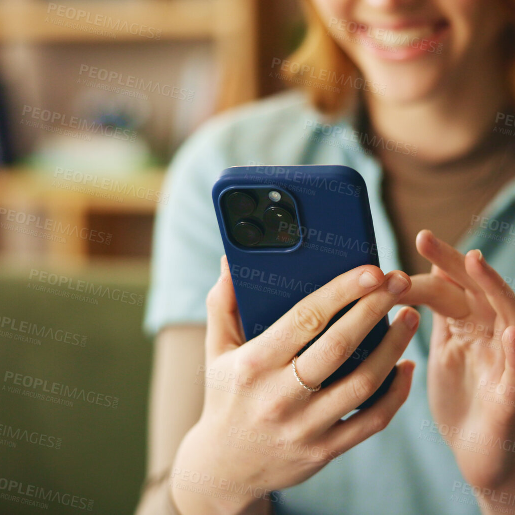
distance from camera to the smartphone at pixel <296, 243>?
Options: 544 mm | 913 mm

544 mm

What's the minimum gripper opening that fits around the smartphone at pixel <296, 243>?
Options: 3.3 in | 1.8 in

3.3 in

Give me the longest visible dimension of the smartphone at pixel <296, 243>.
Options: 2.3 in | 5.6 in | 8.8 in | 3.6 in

5.6 in

